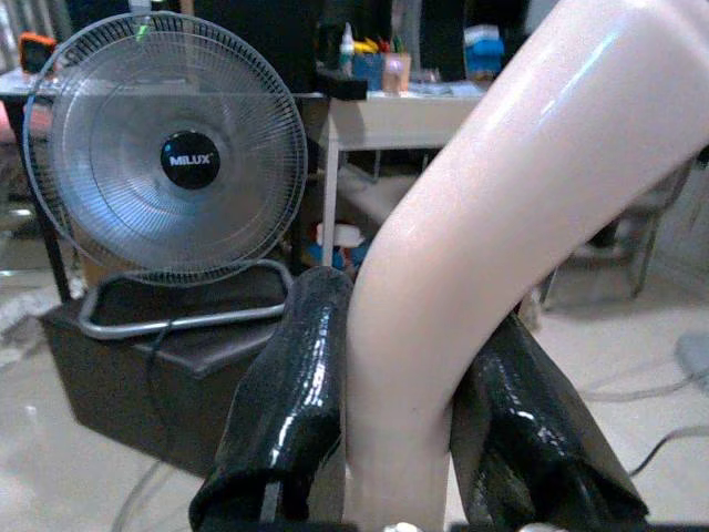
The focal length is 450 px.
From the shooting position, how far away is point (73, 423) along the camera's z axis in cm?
98.4

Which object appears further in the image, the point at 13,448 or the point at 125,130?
the point at 13,448

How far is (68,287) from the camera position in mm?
1022

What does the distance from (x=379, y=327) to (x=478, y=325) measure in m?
0.014

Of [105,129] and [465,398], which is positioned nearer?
[465,398]

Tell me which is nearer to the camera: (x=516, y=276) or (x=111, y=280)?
(x=516, y=276)

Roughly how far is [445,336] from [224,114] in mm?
782

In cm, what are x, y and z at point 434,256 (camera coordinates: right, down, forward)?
(1.0, 0.0, 6.2)

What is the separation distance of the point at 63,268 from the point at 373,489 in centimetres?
114.5

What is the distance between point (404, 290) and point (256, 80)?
2.675ft

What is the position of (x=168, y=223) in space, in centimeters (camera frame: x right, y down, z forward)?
(-32.3, -6.1, 76.7)

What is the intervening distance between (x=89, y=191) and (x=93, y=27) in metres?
0.238

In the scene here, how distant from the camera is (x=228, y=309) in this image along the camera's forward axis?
0.867 meters

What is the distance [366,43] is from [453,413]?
3.957 feet

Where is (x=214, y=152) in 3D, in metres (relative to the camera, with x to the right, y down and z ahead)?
(-0.241, -0.178, 0.754)

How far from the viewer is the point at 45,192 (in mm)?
682

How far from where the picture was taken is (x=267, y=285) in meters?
0.960

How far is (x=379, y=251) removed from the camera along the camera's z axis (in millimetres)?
70

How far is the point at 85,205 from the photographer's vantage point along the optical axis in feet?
2.310

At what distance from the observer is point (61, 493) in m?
0.848

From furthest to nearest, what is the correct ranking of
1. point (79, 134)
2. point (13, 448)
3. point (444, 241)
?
point (13, 448) > point (79, 134) > point (444, 241)

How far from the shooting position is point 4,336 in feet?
3.753

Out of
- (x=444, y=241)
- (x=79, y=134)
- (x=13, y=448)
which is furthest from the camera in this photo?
(x=13, y=448)
